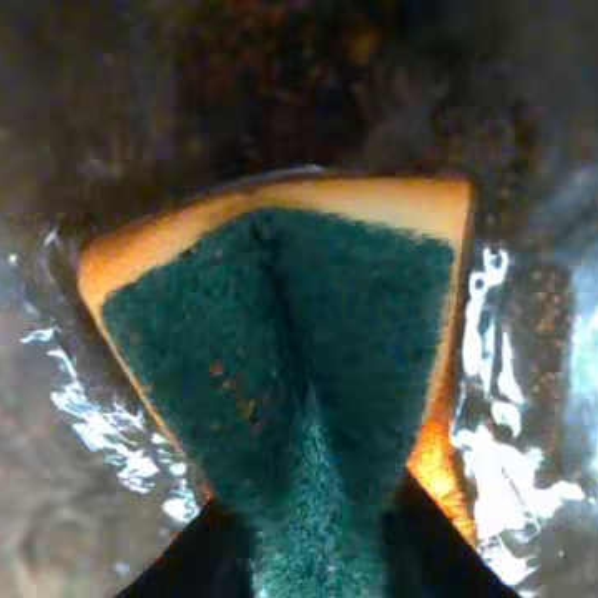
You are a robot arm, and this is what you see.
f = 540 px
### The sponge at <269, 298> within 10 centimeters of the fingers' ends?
yes

